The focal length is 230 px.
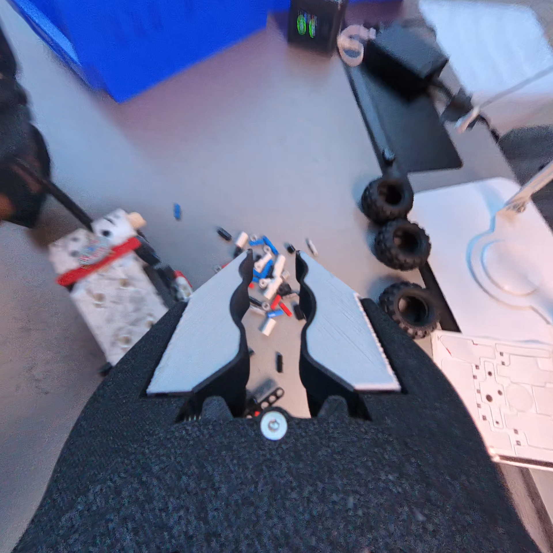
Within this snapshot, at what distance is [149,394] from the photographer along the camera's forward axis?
62 millimetres

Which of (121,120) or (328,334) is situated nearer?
(328,334)

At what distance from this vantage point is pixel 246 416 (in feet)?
0.620

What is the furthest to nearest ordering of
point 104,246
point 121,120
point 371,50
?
point 371,50, point 121,120, point 104,246

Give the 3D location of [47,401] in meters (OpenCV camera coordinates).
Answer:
(-0.196, 0.107, 0.199)

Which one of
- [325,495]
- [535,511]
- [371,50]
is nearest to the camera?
[325,495]

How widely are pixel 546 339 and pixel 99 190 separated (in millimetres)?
509

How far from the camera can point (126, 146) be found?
11.24 inches

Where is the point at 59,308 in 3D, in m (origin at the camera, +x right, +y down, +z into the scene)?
(-0.209, 0.031, 0.223)

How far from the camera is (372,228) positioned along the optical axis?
0.272m

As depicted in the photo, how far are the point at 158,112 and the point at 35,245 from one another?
21.6 cm

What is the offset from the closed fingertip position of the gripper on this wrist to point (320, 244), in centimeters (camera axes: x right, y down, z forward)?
(5.0, -2.2, 10.9)

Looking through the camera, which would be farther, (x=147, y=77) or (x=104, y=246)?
(x=147, y=77)

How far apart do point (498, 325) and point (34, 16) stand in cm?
61.8

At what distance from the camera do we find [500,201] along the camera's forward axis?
0.289 meters

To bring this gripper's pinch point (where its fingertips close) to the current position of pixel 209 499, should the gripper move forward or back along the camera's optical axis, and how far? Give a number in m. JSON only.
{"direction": "back", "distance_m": 0.111}

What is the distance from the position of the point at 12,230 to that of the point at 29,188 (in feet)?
0.351

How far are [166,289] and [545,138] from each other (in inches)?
83.69

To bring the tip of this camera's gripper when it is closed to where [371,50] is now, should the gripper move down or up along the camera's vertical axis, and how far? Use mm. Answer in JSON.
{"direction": "up", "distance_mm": 317}

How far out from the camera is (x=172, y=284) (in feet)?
0.667

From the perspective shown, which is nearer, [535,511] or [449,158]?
[535,511]

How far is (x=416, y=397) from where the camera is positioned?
2.41 inches

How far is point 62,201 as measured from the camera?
168mm

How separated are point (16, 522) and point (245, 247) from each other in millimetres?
281

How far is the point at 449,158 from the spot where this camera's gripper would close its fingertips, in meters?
0.317

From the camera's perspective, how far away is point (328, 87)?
0.338m

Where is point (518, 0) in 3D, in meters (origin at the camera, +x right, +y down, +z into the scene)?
(1.767, -2.013, 1.693)
